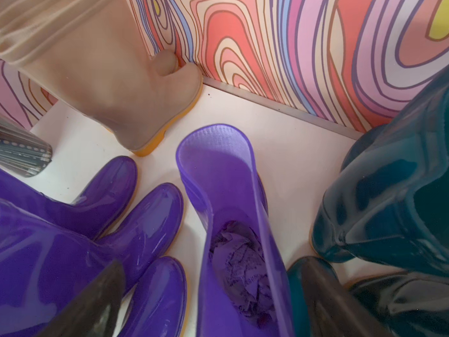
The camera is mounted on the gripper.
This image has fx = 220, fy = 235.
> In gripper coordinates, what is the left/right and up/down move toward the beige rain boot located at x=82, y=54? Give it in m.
Left: 0.170 meters; up: 0.065 meters
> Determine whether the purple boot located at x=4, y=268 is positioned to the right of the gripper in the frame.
No
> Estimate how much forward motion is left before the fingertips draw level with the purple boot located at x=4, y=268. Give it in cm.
4.4 centimeters
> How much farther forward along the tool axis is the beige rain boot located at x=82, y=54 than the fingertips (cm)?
23.1 centimeters
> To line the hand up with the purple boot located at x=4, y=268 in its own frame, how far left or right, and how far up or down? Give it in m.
Left: 0.160 meters; down: 0.060 meters
